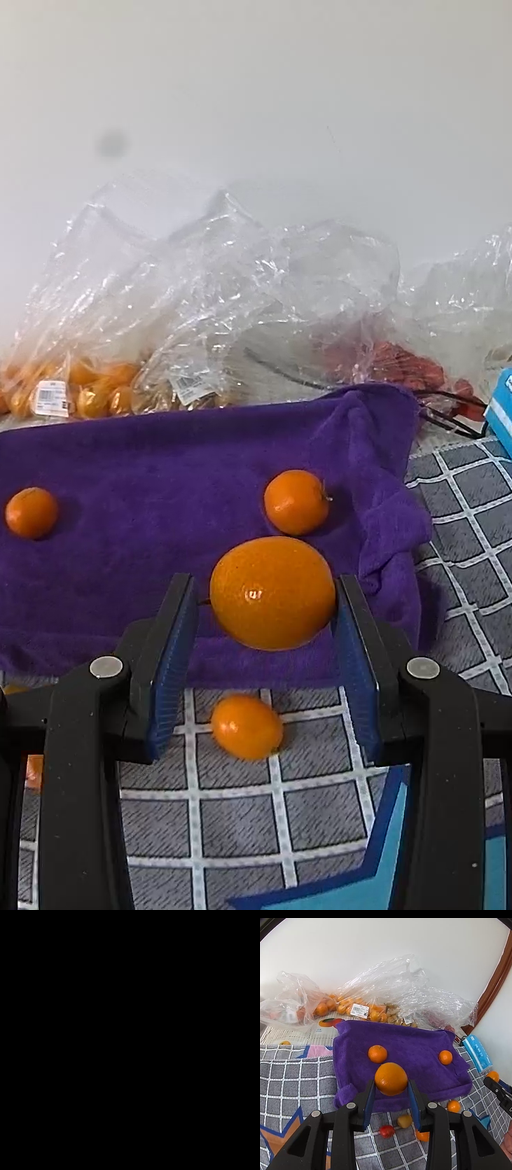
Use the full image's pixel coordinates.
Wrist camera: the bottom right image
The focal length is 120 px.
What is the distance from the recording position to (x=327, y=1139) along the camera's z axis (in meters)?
0.052

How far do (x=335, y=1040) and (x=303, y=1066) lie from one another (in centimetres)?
8.9

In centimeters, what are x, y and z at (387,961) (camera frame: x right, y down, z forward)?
(0.1, -23.0, 27.3)

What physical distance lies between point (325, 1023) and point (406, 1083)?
289 millimetres

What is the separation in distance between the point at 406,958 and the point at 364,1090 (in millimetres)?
333

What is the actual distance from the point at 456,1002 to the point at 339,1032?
1.037 feet

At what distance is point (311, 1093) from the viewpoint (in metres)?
0.173

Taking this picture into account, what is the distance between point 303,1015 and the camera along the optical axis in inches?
10.05

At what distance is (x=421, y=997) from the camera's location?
351 mm

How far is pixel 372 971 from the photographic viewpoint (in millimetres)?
294

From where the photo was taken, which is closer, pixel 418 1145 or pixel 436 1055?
pixel 418 1145

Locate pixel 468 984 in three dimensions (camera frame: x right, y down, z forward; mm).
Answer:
(400, -306, 429)

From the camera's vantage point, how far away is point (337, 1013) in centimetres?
35.5

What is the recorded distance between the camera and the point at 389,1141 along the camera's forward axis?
6.03 inches

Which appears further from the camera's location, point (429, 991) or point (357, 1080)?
point (429, 991)

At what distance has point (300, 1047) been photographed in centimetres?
22.8

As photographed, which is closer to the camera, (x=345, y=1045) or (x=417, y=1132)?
(x=417, y=1132)
